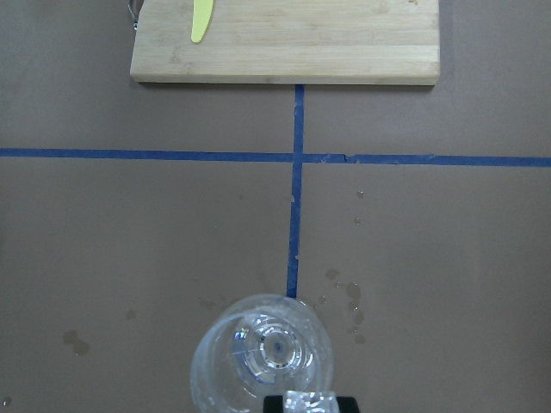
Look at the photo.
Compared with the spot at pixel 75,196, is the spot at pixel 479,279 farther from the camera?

No.

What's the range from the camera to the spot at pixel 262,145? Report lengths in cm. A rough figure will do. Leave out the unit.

42

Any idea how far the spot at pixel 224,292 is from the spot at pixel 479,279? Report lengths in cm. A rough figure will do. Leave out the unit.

24

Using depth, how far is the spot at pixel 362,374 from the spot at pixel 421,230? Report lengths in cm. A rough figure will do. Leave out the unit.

15

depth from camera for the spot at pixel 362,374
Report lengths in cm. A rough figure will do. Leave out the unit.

37

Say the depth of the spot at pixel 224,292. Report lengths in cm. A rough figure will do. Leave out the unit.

39

